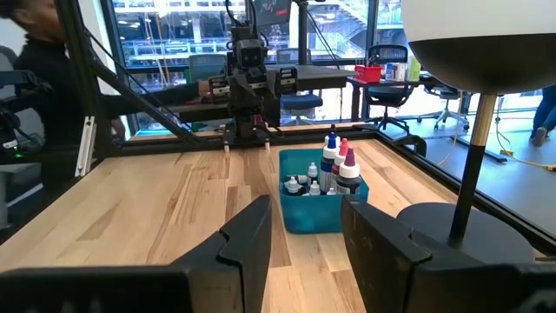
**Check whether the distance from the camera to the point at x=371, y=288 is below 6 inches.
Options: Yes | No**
Yes

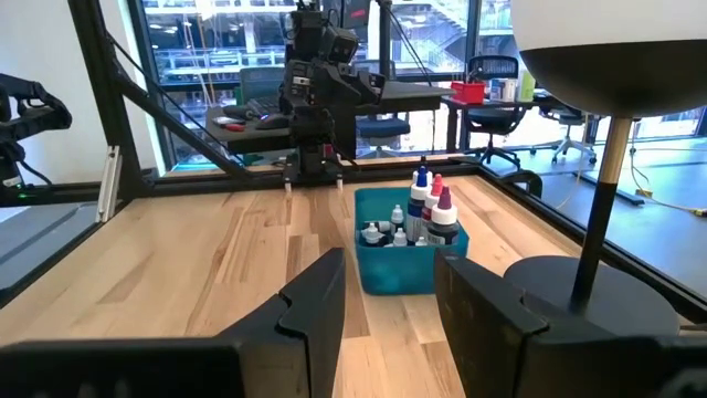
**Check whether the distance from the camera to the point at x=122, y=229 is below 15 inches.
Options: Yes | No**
No

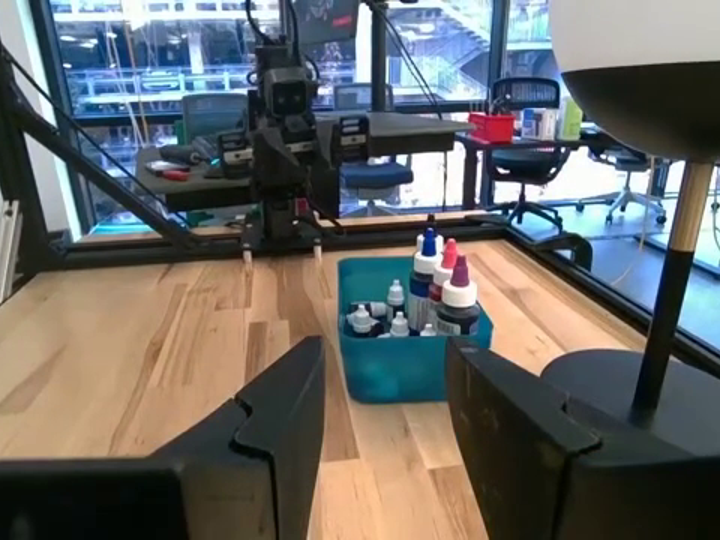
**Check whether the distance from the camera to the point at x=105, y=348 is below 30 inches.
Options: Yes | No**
Yes

